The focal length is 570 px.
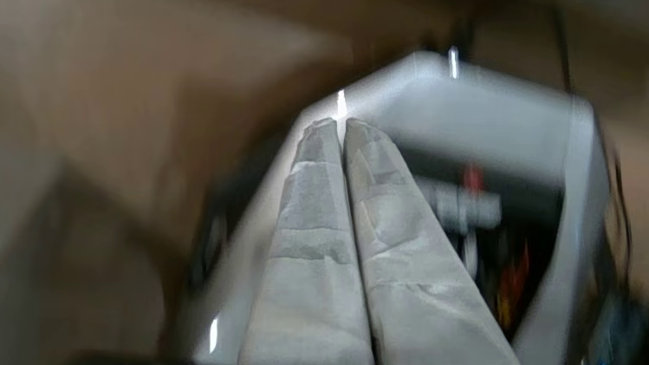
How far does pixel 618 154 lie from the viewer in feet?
3.429

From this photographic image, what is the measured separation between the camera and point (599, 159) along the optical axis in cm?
73.9

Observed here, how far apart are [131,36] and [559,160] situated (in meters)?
0.611

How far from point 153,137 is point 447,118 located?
454 mm

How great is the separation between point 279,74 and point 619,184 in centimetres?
67.1

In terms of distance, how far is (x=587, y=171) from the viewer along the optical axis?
740mm

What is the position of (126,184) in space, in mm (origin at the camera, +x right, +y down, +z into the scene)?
(-317, 2, 885)

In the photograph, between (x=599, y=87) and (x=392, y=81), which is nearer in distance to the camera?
(x=392, y=81)

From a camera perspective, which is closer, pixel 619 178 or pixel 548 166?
pixel 548 166

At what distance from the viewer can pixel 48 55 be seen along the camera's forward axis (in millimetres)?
791

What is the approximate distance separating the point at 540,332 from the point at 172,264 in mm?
582

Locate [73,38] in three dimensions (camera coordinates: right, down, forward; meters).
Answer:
(-0.363, -0.209, 0.790)

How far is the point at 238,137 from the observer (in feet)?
2.940

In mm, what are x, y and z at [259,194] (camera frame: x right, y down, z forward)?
(-79, 14, 680)

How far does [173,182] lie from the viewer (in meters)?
0.901

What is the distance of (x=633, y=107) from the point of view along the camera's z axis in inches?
40.08

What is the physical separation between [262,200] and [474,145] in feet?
0.870

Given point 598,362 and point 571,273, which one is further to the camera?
point 598,362

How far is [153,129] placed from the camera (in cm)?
86.3

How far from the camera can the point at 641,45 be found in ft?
3.207

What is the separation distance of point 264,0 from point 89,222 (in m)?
0.450
